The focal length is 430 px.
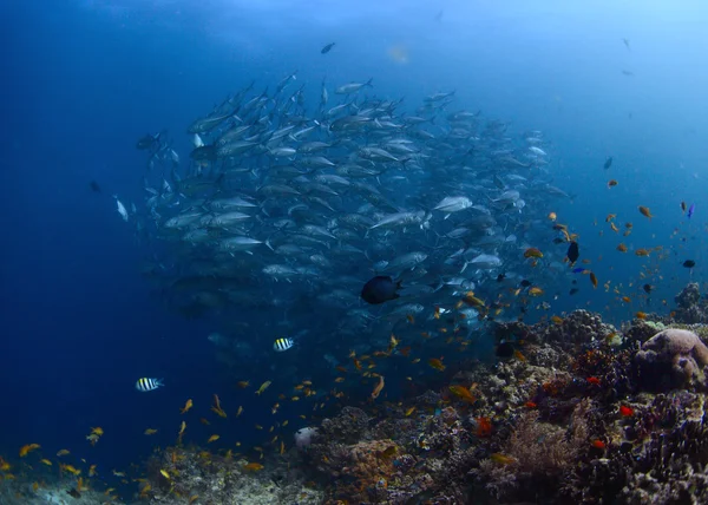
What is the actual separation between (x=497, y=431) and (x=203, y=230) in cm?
831

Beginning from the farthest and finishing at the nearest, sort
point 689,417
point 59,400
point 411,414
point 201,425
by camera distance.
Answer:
point 59,400 > point 201,425 > point 411,414 > point 689,417

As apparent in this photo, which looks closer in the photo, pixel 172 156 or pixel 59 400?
pixel 172 156

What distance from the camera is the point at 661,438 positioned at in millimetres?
3131

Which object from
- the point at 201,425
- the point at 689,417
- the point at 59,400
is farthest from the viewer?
the point at 59,400

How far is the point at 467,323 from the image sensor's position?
35.5ft

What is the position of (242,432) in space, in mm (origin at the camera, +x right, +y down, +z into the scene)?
(-4104, 6624, 15836)

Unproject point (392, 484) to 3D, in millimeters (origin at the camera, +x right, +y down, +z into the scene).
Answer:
(494, 2989, 5547)

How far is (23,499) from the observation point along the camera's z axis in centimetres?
982

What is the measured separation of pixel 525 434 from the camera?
4.05m

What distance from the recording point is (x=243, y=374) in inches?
594

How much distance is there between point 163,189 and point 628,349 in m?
14.3

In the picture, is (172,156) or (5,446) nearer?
(172,156)

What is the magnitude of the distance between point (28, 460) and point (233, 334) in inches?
407

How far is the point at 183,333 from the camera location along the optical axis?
21438mm

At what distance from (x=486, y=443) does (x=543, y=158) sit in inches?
777

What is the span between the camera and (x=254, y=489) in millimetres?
8953

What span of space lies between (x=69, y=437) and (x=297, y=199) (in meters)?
20.5

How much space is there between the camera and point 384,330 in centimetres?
1202

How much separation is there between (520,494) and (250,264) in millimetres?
10477

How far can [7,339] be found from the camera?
36.7 metres

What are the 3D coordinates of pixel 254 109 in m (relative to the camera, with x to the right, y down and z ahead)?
(-2.95, -4.24, 12.73)

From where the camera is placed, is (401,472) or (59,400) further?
(59,400)
